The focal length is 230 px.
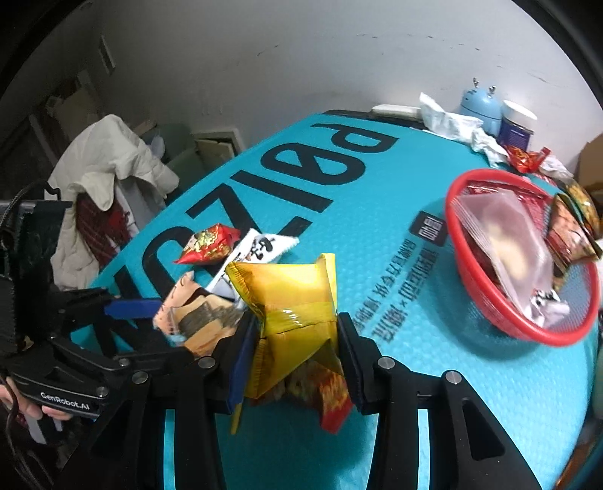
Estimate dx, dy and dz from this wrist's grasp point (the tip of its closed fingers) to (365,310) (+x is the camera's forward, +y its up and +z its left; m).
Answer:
(0.041, -0.004, -0.051)

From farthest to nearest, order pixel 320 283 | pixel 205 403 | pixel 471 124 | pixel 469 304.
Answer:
pixel 471 124, pixel 469 304, pixel 320 283, pixel 205 403

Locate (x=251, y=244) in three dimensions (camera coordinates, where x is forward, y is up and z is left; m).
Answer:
(0.192, 0.011, 0.039)

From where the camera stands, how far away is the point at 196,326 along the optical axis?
0.160 metres

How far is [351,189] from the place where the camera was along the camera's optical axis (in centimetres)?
26.1

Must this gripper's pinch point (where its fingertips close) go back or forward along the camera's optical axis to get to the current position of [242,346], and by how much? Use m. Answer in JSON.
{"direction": "back", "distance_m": 0.042}

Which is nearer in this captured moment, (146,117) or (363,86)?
(363,86)

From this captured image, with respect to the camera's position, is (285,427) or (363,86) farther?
(363,86)

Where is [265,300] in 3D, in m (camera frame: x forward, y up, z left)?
(0.101, -0.019, 0.014)

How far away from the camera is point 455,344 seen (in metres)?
0.134

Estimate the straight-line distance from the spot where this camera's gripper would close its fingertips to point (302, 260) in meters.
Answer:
0.089

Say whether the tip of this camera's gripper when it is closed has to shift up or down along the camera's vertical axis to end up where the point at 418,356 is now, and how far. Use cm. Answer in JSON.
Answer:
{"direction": "down", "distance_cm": 3.4}

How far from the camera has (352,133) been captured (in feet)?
1.165

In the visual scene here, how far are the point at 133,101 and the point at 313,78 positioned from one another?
5.329 feet

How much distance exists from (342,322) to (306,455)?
102 mm

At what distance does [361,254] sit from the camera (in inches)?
7.94

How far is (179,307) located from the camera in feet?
0.568

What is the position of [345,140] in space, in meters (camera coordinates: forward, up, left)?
(0.342, 0.191, -0.079)

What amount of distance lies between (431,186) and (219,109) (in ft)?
2.822

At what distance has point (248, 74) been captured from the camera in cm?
54.8

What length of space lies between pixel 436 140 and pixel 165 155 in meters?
1.123

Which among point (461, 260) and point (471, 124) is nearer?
point (461, 260)

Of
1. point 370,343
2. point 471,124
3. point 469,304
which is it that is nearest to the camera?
point 370,343

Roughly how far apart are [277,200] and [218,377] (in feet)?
0.761

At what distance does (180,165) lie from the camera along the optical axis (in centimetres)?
89.0

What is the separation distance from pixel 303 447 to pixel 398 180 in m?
0.288

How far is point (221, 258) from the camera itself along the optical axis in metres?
0.205
